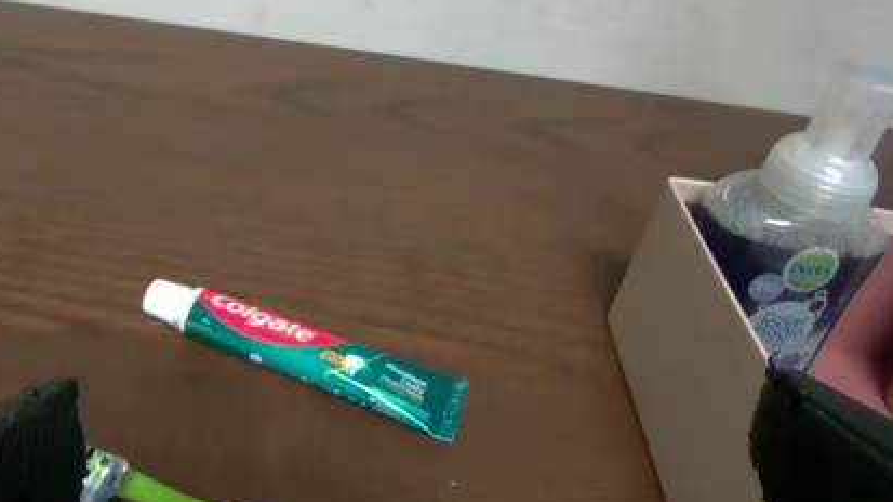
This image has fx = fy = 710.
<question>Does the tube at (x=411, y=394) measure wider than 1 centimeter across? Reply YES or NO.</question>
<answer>YES.</answer>
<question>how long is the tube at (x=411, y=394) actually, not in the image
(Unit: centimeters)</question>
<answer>15 centimeters.</answer>
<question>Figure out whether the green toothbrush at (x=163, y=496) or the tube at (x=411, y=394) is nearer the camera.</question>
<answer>The green toothbrush.</answer>
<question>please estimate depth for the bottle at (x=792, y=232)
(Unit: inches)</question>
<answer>11 inches.</answer>
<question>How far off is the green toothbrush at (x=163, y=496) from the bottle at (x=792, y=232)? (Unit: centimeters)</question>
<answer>26 centimeters.</answer>
